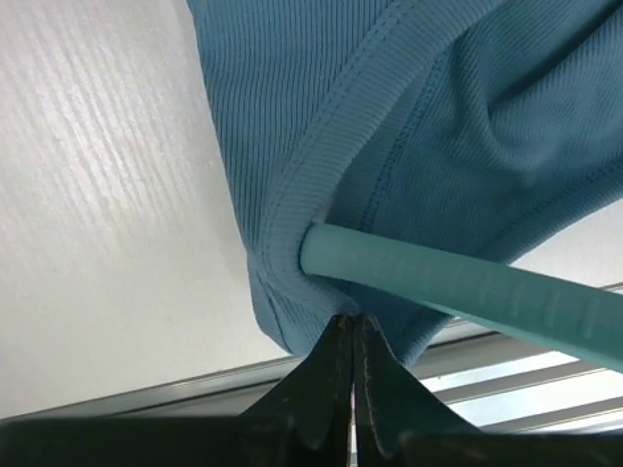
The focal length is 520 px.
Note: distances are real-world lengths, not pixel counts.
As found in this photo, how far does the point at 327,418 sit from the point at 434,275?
0.07 metres

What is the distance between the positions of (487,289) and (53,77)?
0.527ft

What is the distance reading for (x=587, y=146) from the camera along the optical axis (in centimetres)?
18.4

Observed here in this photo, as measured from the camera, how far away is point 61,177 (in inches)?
7.96

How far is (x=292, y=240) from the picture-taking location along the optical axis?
0.15m

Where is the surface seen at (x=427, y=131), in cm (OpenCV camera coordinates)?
(4.1, -3.6, 18.3)

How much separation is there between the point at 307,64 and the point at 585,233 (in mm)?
138

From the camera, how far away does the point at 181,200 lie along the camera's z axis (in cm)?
20.5

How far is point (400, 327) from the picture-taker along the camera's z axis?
0.584ft

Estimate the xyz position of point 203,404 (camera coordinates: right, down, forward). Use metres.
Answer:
(-0.052, 0.083, 0.250)

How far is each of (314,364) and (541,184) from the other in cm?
13.0

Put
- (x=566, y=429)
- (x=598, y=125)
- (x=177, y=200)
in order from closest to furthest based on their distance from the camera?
(x=598, y=125), (x=177, y=200), (x=566, y=429)

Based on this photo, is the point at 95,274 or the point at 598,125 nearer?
the point at 598,125

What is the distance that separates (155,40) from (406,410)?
153mm

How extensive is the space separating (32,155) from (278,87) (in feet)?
0.34

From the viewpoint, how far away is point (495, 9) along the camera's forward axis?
160 millimetres

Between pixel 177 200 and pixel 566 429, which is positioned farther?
pixel 566 429

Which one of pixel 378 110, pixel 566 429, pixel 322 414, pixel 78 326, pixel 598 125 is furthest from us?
pixel 566 429

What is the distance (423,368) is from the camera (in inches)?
9.52

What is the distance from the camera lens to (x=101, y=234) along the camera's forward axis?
212 millimetres

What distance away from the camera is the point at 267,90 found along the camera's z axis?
0.509 ft

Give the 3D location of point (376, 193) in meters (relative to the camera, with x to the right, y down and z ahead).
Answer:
(0.024, -0.015, 0.192)

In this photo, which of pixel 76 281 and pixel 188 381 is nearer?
pixel 76 281
